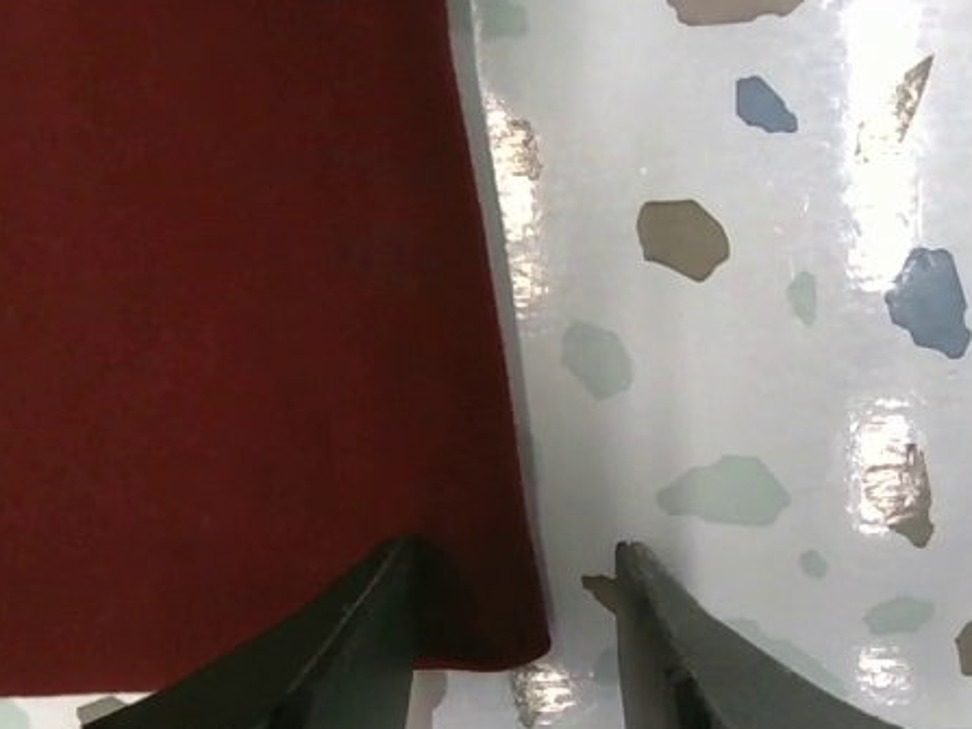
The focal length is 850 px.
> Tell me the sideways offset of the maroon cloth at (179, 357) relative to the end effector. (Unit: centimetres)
Best guess: 5.9 centimetres to the left.
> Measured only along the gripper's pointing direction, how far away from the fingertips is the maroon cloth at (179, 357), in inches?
1.0 inches ahead.
